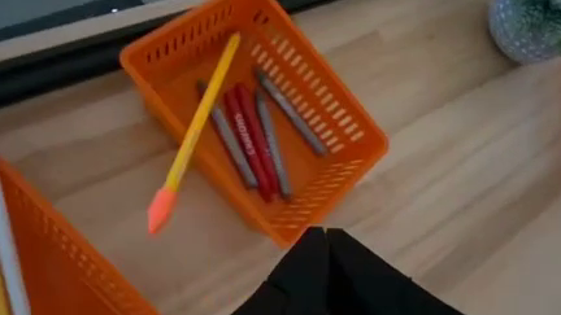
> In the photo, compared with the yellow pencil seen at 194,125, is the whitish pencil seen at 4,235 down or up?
down
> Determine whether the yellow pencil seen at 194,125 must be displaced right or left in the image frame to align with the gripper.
right
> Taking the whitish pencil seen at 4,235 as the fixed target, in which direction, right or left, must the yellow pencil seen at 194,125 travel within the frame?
left
